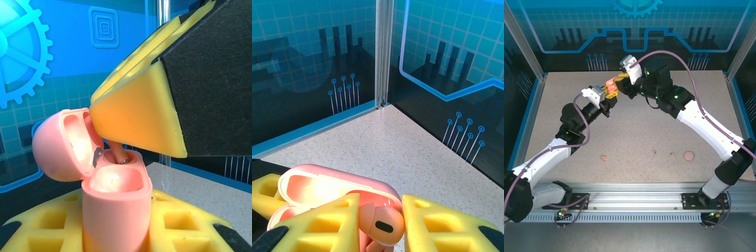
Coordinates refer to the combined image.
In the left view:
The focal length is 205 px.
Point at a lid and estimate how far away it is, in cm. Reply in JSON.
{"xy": [58, 147], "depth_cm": 5.7}
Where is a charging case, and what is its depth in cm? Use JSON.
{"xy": [114, 201], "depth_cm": 5.1}
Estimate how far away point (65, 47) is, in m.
0.56
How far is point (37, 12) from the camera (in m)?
0.49
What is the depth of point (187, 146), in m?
0.07
